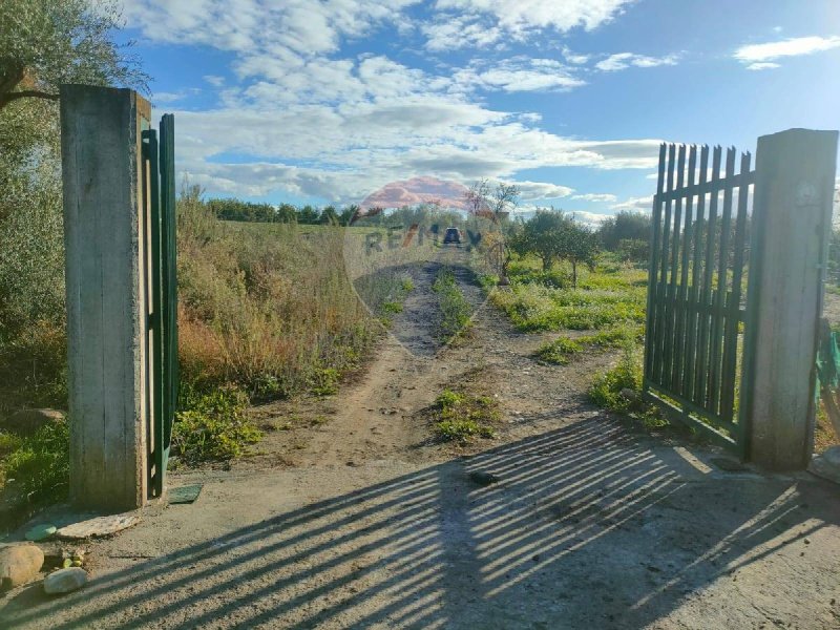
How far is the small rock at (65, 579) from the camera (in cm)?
320.1
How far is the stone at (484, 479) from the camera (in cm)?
473.0
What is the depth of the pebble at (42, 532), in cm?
373.0
